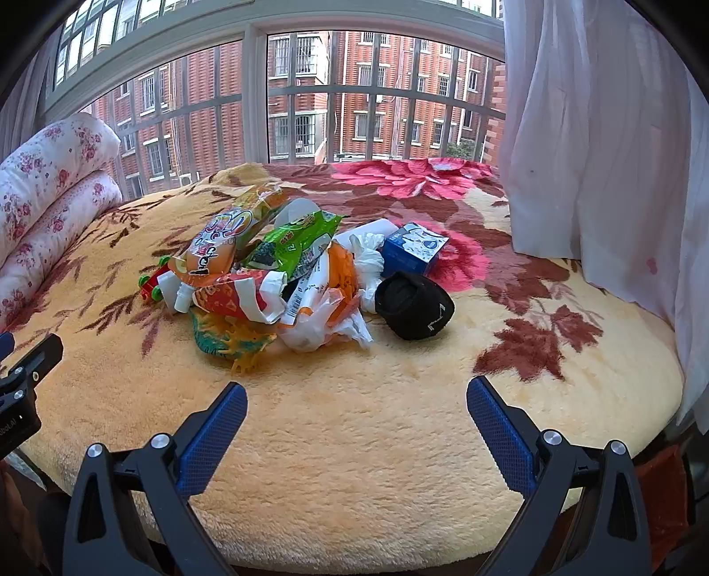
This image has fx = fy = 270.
From the lens, the green snack bag near (298, 238) is about 261 millimeters away.
From where the picture was taken, pixel (367, 297) is about 262 millimeters away.
The distance between the camera and the red-and-white wrapper near (235, 297) comes out to 185 millimeters.
The depth of the blue box near (413, 248) is 276 millimeters.
The range from the camera to the orange-and-white plastic bag near (329, 305) is 208 millimeters.
Subtracting the depth of the yellow floral blanket near (354, 420) from that of the orange drink pouch near (221, 248) gives 59 millimeters.
A straight line from pixel (461, 336) to the blue box near (413, 248) would be 103 millimeters long.
From the lens, pixel (292, 121) is about 607 millimeters away.
